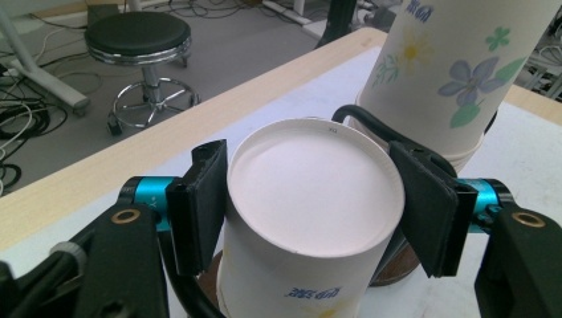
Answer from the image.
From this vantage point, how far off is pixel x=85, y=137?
1.146 m.

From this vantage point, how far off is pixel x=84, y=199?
0.249 m.

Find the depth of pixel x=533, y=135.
0.356 m.

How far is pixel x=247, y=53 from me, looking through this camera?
1.747 m.

